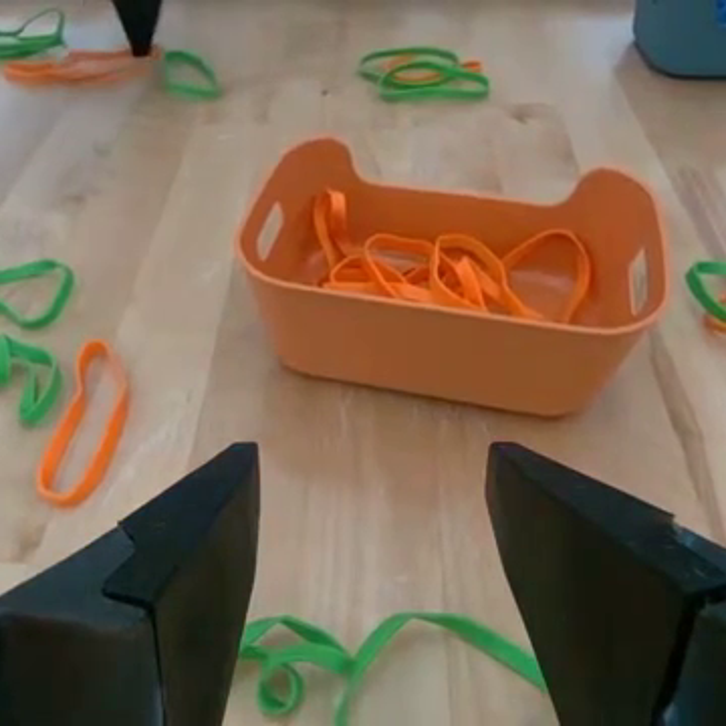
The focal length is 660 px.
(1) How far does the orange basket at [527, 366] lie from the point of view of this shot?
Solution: Approx. 22.8 centimeters
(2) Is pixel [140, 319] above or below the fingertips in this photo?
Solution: Above
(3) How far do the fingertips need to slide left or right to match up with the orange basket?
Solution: Right 6.3 centimeters
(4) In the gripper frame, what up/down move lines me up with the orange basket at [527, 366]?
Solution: Down 2.1 centimeters
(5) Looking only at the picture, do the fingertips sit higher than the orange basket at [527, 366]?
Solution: No
